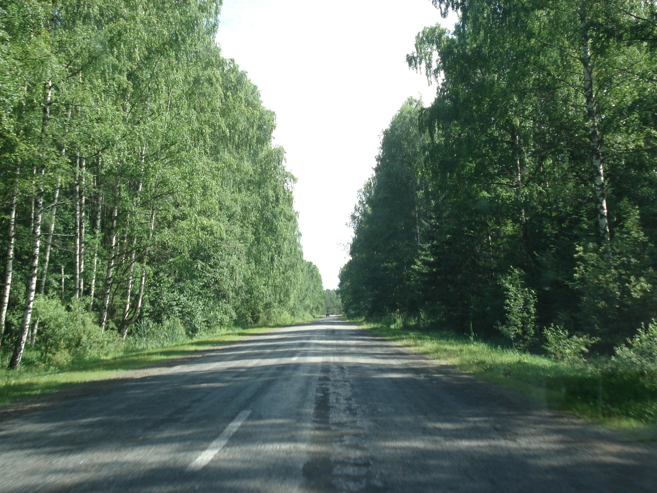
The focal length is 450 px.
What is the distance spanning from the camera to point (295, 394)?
764 centimetres

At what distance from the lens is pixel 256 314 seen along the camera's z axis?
135ft

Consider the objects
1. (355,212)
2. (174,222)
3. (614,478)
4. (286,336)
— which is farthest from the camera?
(355,212)

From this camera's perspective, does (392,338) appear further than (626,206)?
Yes

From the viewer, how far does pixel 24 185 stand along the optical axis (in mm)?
11727

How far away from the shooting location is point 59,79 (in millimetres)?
12328

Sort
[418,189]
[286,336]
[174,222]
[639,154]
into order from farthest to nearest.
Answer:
[418,189] → [286,336] → [174,222] → [639,154]

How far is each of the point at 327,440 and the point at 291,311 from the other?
58.5 m

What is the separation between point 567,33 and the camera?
1442 cm

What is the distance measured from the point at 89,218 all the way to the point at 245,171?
9207mm

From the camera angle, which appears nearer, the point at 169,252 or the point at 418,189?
the point at 169,252

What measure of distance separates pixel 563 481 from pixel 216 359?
35.7ft

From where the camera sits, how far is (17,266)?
18156mm

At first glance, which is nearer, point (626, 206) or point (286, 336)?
point (626, 206)

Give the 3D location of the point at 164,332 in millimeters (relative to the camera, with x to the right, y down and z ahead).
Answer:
(-7565, 3958, 20734)

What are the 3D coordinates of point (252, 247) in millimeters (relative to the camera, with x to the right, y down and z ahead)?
(-4899, 66, 29000)

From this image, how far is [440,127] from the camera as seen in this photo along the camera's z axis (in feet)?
70.9

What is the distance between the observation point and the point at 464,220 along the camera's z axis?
21.2 metres

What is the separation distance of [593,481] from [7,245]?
608 inches

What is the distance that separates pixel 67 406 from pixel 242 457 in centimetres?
412

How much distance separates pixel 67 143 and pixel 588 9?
15.7 m

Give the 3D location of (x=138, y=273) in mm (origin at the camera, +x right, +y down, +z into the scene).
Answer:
(-8068, 1163, 19094)

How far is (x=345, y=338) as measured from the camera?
878 inches
